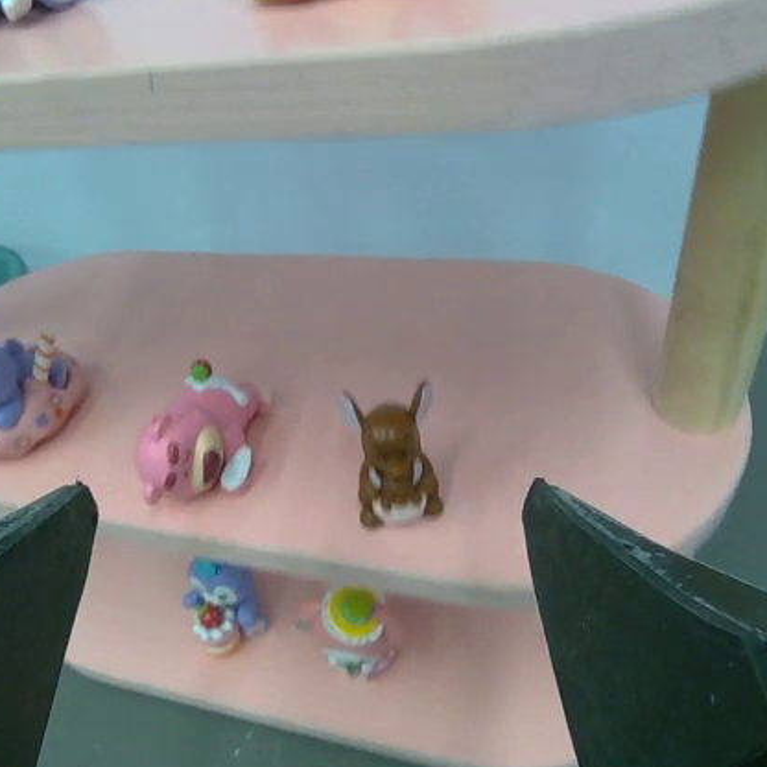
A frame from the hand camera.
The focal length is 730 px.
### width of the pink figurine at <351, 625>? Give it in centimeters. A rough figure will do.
4 centimeters

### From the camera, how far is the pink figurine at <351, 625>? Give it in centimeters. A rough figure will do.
35 centimeters

